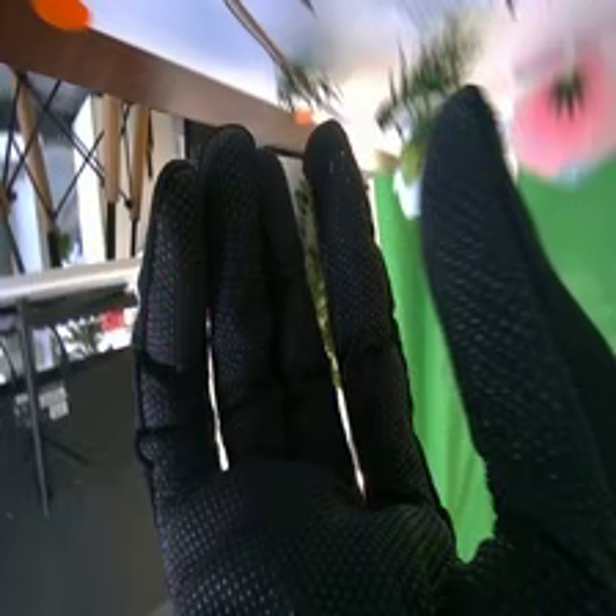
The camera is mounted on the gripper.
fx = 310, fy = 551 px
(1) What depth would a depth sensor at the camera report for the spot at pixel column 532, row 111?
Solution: around 173 millimetres
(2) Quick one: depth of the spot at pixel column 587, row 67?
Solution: around 159 millimetres
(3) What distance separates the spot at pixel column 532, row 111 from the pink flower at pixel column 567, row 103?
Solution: around 15 millimetres
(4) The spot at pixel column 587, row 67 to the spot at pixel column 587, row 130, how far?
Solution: around 18 millimetres
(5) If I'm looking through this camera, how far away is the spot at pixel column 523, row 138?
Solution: around 175 millimetres
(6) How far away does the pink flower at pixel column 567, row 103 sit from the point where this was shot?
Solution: around 163 millimetres
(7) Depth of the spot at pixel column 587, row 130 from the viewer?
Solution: around 159 millimetres
